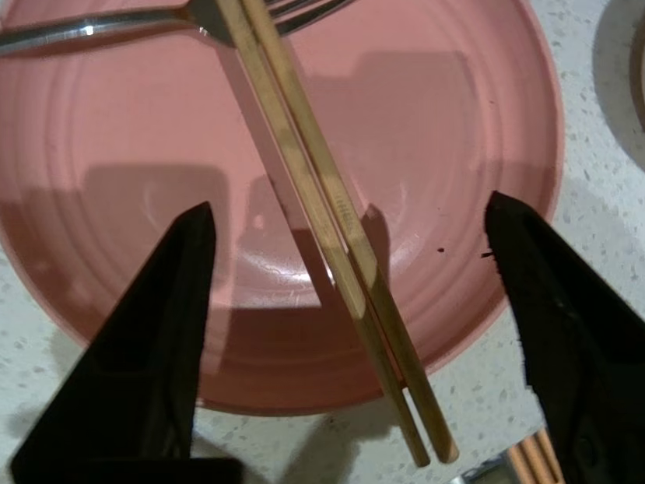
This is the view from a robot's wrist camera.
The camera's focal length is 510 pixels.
Input: What's the depth to pixel (85, 156)? Use cm. Format: JSON
Output: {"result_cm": 17.8}
Input: Kindly provide the distance between pixel (85, 156) and pixel (272, 461). Use cm. Format: JSON
Output: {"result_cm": 12.7}
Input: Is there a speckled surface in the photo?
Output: Yes, there is.
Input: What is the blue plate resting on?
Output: The plate is pink, not blue, and it rests on a light speckled surface.
Input: Say whether the plate at pixel (438, 144) is located less than 8 cm from the camera that shot this. Format: JSON
Output: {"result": false}
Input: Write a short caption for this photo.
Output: A pair of wooden chopsticks lies across a plate between the dark fingers of a gripper.
